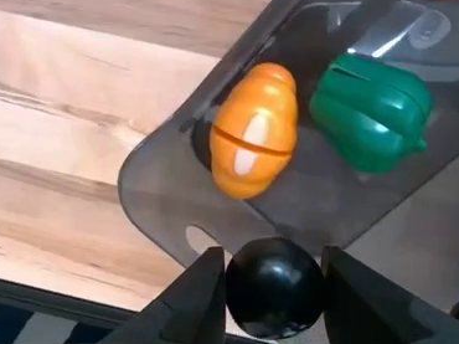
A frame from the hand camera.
**Distance of the glossy dark round fruit at (272, 283) from the lens? [metres] Round it. Tell me briefly.**
Its depth is about 0.09 m.

**Vertically, in the gripper's view, how far is the orange fruit at (256, 126) from the jaws' center line? [metres] Round it. Tell me briefly.**
0.02 m up in the tool frame.

**Tell me whether the green pepper sits left of the fingers. Write 1 for yes and 0 for no.**
0

**What's the approach distance from the fingertips to the orange fruit at (256, 126)? [metres] Round it. Tell me briefly.**
The orange fruit at (256, 126) is 0.10 m ahead.

**How far past the fingertips, in the pointing direction, is the green pepper? [metres] Round it. Tell me briefly.**
It's 0.08 m.

